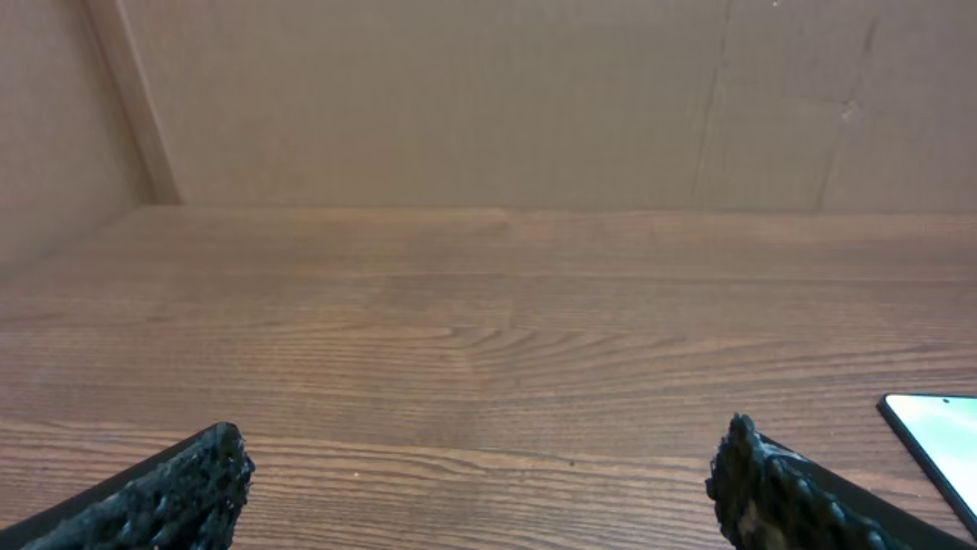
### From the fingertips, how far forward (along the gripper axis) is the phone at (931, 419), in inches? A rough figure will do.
6 inches

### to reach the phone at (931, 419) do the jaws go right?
Yes

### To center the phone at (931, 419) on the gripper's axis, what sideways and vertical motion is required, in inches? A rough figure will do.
11 inches right, 6 inches down

